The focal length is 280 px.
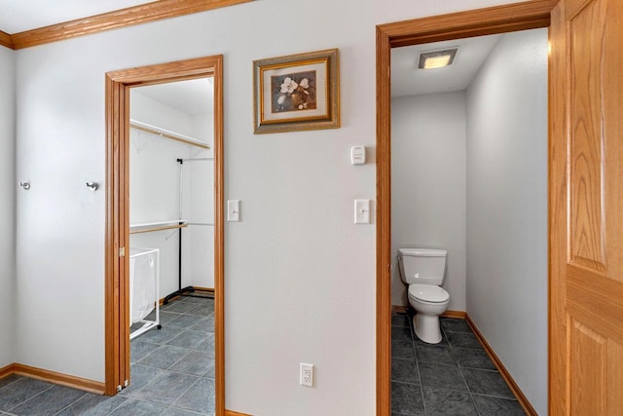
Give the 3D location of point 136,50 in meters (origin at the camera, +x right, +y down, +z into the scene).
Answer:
(-1.12, -1.01, 1.81)

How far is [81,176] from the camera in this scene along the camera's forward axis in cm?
196

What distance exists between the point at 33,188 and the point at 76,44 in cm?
108

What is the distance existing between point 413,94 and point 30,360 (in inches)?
165

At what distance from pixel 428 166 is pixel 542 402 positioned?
7.38 feet

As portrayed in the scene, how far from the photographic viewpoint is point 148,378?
6.70 feet

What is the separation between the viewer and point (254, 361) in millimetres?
1578

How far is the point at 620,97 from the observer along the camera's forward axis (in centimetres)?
86

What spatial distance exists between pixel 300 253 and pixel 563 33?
4.87ft

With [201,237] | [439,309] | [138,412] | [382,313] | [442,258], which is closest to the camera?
[382,313]

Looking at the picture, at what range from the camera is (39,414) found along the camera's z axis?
1.69 m

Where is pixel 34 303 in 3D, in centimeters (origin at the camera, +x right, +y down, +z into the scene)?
(-204, 70, 208)

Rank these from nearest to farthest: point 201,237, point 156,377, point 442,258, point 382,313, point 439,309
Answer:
1. point 382,313
2. point 156,377
3. point 439,309
4. point 442,258
5. point 201,237

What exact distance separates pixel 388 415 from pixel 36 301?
2526 millimetres

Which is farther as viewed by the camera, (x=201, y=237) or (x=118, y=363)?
(x=201, y=237)

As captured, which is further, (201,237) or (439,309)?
(201,237)

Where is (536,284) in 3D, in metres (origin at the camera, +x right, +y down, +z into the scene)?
(1.28, 0.44, 1.60)

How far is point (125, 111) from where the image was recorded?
192 centimetres

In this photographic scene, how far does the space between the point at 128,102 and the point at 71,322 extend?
5.21ft

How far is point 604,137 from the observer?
93cm

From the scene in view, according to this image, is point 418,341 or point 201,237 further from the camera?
point 201,237

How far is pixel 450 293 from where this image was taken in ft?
10.3

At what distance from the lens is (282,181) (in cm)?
154
